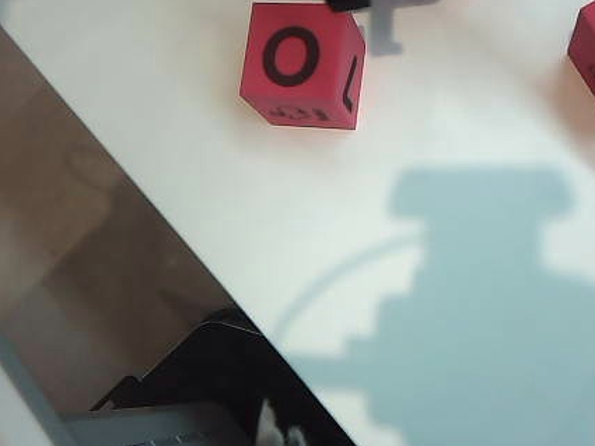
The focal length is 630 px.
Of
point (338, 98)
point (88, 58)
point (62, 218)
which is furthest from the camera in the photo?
point (62, 218)

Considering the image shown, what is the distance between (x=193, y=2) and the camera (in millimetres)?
396

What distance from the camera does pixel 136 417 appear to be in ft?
2.45

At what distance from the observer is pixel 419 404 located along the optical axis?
0.32 m

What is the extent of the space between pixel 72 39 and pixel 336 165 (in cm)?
19.6

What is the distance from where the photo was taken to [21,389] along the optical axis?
407mm

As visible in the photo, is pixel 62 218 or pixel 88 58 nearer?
pixel 88 58

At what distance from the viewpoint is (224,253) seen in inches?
14.42

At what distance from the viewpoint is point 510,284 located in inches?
12.54

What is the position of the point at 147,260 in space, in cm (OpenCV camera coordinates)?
(-27.6, 6.9, 120.4)

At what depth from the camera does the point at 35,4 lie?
1.410 feet

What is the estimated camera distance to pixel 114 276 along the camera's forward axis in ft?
4.00

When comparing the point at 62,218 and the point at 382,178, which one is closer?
the point at 382,178

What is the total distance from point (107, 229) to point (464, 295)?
101.6 centimetres

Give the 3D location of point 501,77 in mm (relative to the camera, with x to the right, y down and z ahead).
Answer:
(110, -78, 334)

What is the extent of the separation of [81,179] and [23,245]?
0.565 feet

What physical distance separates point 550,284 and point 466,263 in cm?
4.2

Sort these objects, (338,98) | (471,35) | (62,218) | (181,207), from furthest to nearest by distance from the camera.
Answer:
(62,218)
(181,207)
(471,35)
(338,98)

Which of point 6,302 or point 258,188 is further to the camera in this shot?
point 6,302

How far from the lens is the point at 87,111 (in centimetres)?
40.6

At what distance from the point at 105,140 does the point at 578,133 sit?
27.4 cm

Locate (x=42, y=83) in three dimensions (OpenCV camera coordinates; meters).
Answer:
(-0.515, -0.285, 1.332)

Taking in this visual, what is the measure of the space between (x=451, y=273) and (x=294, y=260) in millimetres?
86
